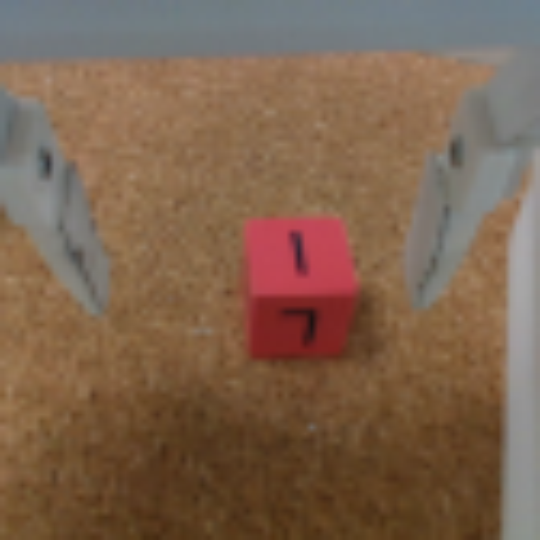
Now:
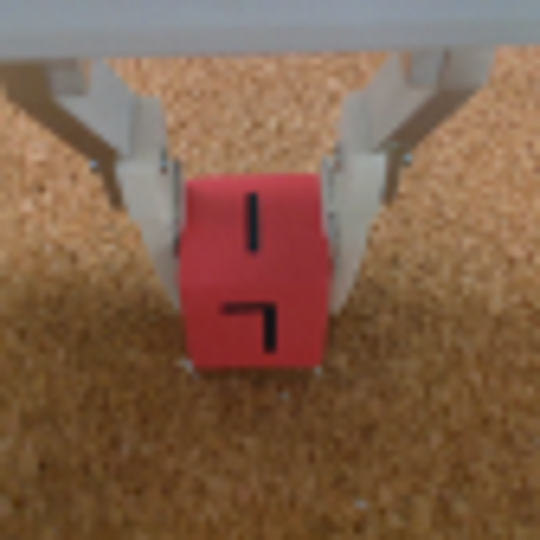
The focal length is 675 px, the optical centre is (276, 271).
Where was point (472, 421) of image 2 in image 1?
[399, 376]
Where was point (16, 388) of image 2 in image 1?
[75, 344]
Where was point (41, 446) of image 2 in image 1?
[92, 382]
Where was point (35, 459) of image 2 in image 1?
[88, 390]
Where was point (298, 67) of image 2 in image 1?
[293, 110]
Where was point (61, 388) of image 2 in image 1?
[105, 345]
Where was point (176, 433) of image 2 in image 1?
[185, 377]
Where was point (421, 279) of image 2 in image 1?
[373, 275]
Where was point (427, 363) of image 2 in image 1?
[370, 335]
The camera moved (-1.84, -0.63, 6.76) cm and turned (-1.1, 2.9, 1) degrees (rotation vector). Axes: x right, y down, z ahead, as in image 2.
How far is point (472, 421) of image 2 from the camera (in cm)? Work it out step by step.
Same point in image 1: (399, 376)
Lens distortion: small
Corrected for the turn = (399, 376) rotated by (1.1, -2.9, -1) degrees = (365, 360)
Shift in x = 365 - 472 = -107 px
Pixels from centre = 365 - 276 = 89 px
Depth = (focal length · move right - pixels from centre · move ahead) / shift = (675 · (-1.84) - 89 · 6.76) / (-107) = (-1242 - 601.64) / (-107) = -1843.64 / (-107) = 17.2 cm
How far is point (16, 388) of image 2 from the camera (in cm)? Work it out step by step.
Same point in image 1: (75, 344)
Lens distortion: small
Corrected for the turn = (75, 344) rotated by (1.1, -2.9, -1) degrees = (39, 336)
Shift in y = 336 - 388 = -52 px
Pixels from centre = 336 - 271 = 65 px
Depth = (focal length · move down - pixels from centre · move ahead) / shift = (675 · (-0.63) - 65 · 6.76) / (-52) = (-425.25 - 439.4) / (-52) = -864.65 / (-52) = 16.6 cm
